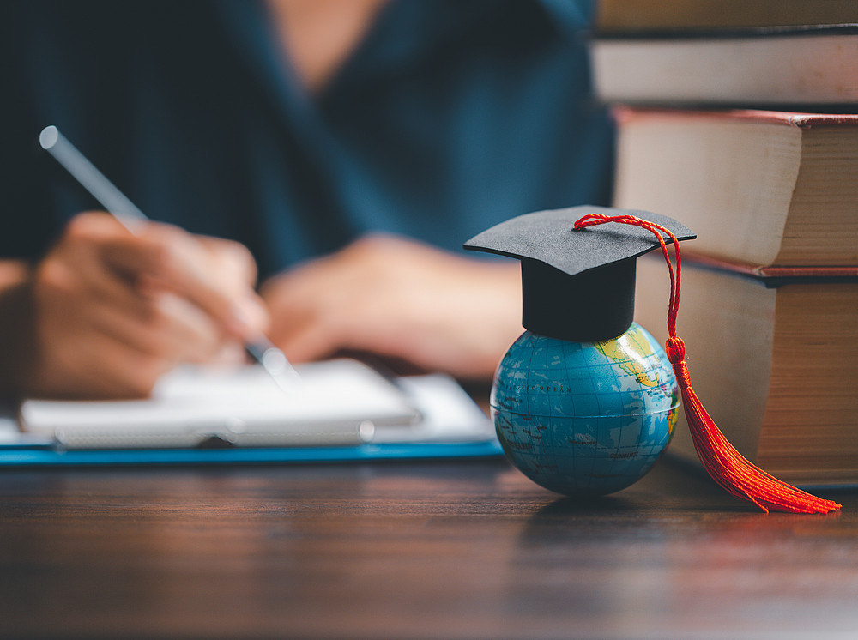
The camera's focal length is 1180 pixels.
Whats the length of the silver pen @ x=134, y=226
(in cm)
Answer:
Around 15.4 cm, longest side.
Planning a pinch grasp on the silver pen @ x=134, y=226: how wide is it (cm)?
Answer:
Close to 0.8 cm.
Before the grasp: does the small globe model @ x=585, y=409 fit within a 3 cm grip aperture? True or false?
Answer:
False.
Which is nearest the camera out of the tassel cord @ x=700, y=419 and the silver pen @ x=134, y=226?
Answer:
The tassel cord.
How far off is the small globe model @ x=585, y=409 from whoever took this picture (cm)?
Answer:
Roughly 34.6 cm.
